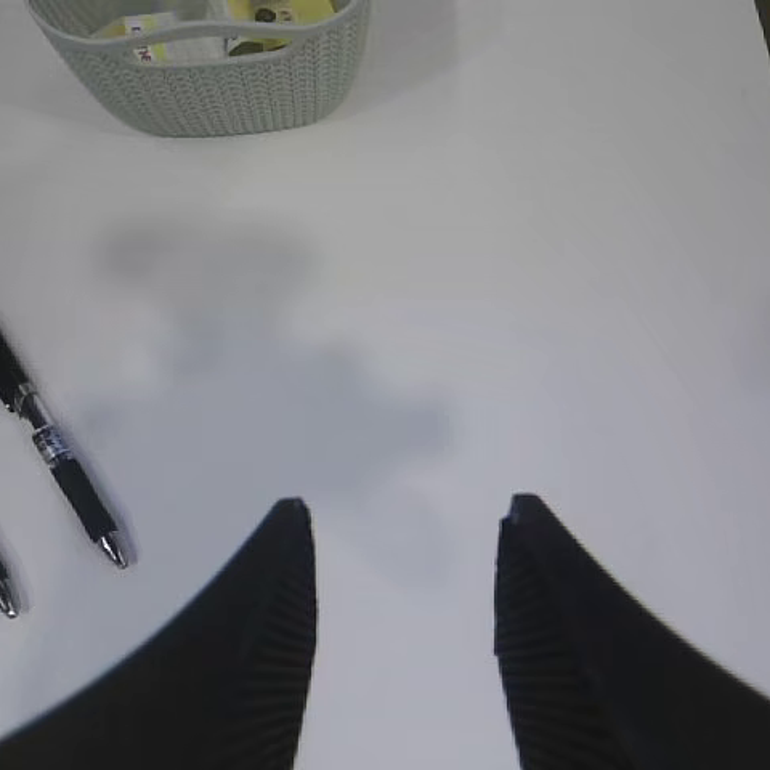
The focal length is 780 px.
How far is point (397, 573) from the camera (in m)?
0.353
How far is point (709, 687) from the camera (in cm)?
7.1
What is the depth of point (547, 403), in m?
0.380
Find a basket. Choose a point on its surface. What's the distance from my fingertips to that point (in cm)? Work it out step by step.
Where the fingertips would meet: pixel (402, 519), depth ≈ 12.1 cm
Basket: pixel (199, 82), depth ≈ 35.2 cm
Forward = object depth − fingertip depth = 35.2 − 12.1 = 23.1 cm
Right of the fingertips ≈ -9.2 cm
Down from the fingertips ≈ -14.6 cm
Total distance = √(forward² + right² + down²) = √(23.1² + (-9.2)² + (-14.6)²) = 28.8 cm
